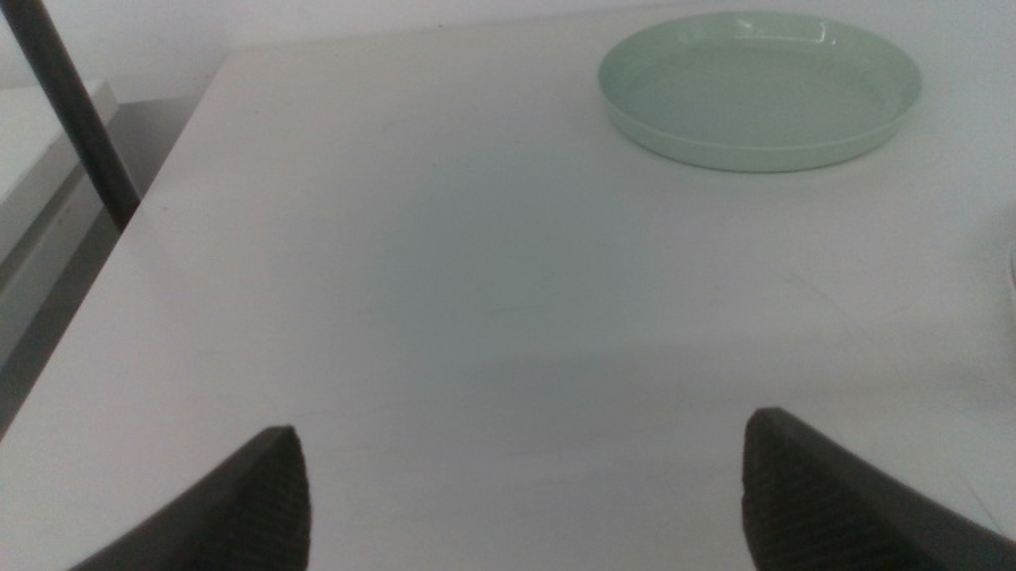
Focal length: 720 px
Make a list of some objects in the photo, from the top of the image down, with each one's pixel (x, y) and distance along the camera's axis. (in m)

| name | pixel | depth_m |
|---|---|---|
| black metal pole | [38, 29] | 0.354 |
| light green plate | [719, 91] | 0.456 |

